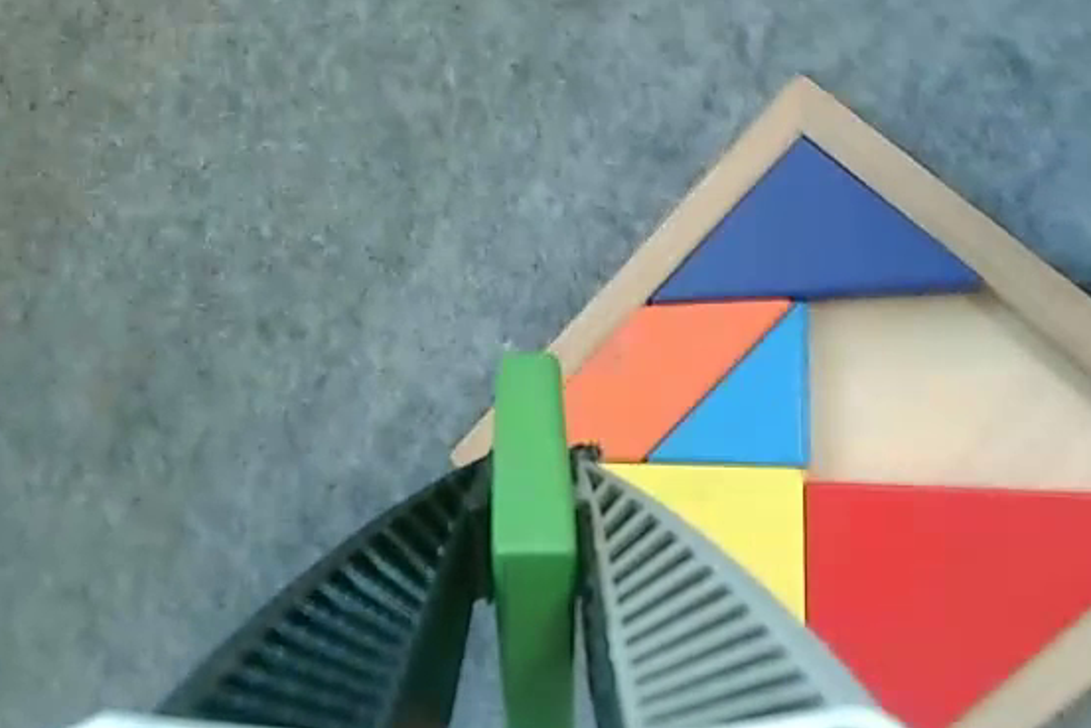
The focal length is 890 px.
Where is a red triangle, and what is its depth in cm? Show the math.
Position in the image: (940, 588)
Edge pixels: (979, 697), (987, 490)
Size in pixels = √((987 - 979)² + (697 - 490)²) = 207 px
Physical size ≈ 3.9 cm
Distance = focal length × physical size / size in pixels = 890 × 3.9 / 207 = 16.8 cm
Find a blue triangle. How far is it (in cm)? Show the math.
Position in the image: (807, 235)
Edge pixels: (814, 144), (816, 298)
Size in pixels = √((816 - 814)² + (298 - 144)²) = 154 px
Physical size ≈ 3.3 cm
Distance = focal length × physical size / size in pixels = 890 × 3.3 / 154 = 19.1 cm
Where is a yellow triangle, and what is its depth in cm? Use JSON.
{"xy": [746, 509], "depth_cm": 19.0}
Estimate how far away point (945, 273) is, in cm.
17.7
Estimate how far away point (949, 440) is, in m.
0.181
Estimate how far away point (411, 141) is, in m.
0.249
